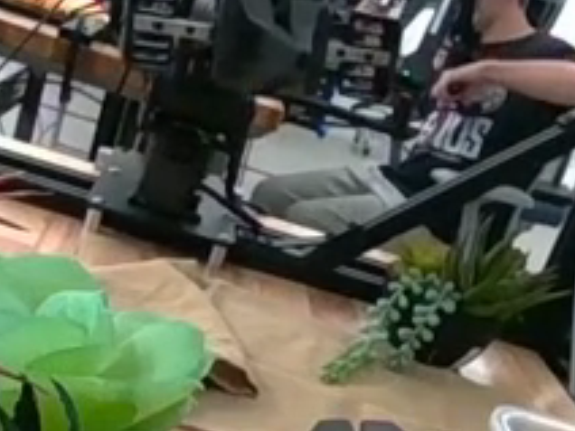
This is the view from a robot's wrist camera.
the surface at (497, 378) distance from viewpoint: 70 cm
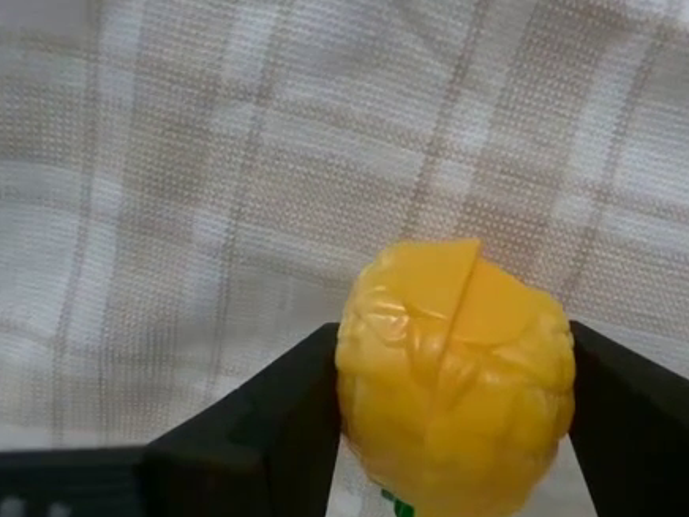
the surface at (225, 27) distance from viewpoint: 11 cm
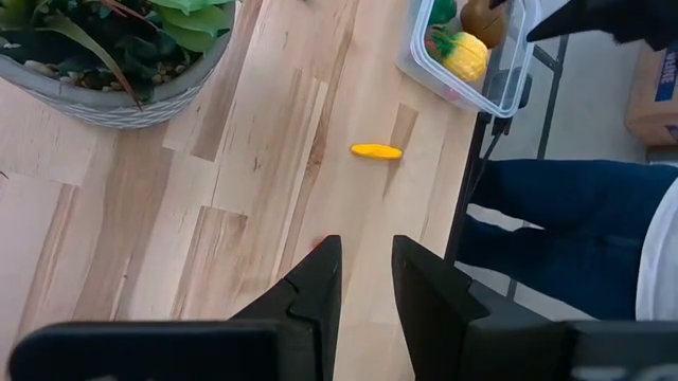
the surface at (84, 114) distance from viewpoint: 21 cm
